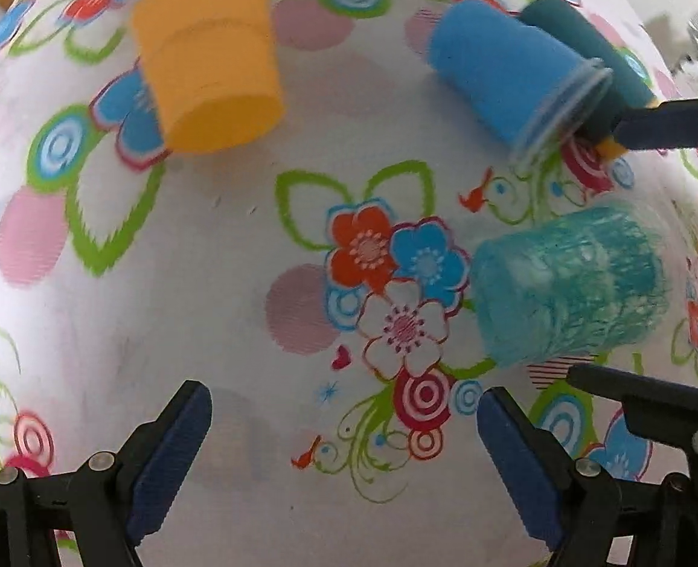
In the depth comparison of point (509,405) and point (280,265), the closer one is point (509,405).
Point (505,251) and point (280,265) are 9 centimeters apart.
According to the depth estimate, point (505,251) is 13 centimeters from the camera.
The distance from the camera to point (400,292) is 16 centimeters.
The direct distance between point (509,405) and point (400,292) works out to 8 centimeters.
